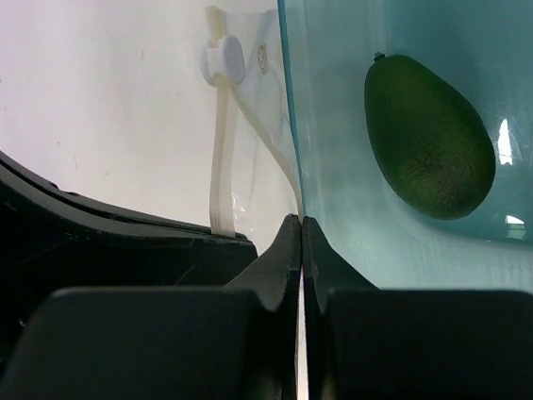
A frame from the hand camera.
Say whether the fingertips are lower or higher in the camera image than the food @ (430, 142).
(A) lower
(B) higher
(A) lower
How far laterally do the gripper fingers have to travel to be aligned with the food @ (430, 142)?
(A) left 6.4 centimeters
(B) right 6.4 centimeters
(B) right 6.4 centimeters
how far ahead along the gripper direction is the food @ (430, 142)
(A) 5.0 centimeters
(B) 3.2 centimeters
(A) 5.0 centimeters
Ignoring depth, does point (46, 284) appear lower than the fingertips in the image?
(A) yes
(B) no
(A) yes
